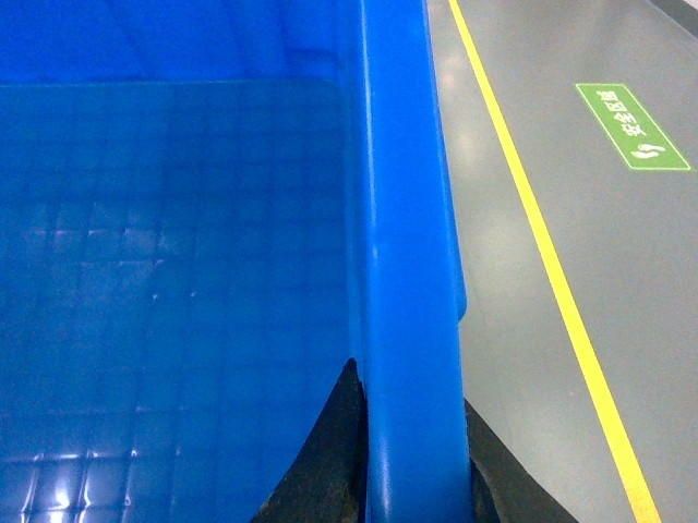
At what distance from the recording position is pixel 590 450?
3.290ft

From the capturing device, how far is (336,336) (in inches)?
9.13

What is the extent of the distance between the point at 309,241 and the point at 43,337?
0.151 meters

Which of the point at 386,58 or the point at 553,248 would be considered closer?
the point at 386,58

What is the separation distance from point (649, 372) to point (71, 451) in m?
1.234

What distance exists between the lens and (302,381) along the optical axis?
0.224m

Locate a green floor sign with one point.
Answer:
(633, 124)

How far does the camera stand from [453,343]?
7.3 centimetres

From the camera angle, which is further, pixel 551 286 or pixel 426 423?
pixel 551 286

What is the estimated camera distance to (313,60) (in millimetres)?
273

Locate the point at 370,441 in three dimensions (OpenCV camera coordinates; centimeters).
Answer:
(0.2, 2.8, 7.0)

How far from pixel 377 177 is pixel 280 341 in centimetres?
16.5

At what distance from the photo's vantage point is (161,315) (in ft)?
0.773

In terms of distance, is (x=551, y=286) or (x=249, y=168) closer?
(x=249, y=168)

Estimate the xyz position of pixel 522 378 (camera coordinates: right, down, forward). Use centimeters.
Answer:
(40.4, 26.5, 106.0)

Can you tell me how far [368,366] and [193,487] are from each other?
176 millimetres

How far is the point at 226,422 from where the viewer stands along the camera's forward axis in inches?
8.51

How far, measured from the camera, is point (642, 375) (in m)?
1.074
